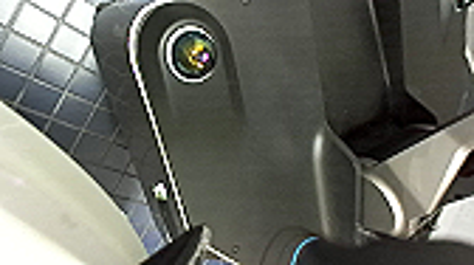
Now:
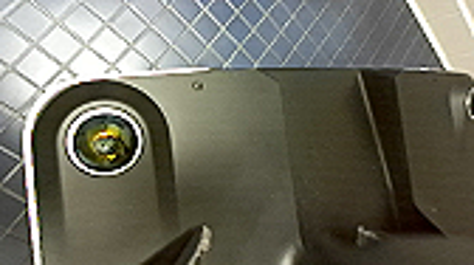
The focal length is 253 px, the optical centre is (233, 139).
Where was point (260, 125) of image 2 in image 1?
[294, 32]
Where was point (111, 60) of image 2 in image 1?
out of view
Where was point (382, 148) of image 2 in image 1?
[382, 46]
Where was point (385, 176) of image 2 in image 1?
[383, 69]
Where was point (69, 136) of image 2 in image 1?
[167, 52]
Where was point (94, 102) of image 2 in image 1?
[176, 23]
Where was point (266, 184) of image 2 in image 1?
[302, 81]
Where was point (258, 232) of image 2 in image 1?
[299, 117]
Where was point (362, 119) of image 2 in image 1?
[367, 21]
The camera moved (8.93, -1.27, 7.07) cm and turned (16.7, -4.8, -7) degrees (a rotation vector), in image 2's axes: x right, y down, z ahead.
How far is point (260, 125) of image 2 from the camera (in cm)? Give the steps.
Same point in image 1: (294, 32)
Lens distortion: small
Without the rotation = (294, 32) rotated by (-16.7, 4.8, 7) degrees = (320, 119)
Disparity in x = 320 − 260 = 60 px
Pixels from centre = 320 − 233 = 87 px
Depth = (focal length × move right − pixels from centre × move ahead) / disparity = (253 × 8.93 − 87 × 7.07) / 60 = (2259.29 − 615.09) / 60 = 1644.2 / 60 = 27.4 cm
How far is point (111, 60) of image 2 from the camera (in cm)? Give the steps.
Same point in image 1: out of view, so can't triangulate
Depth ≈ 47.2 cm
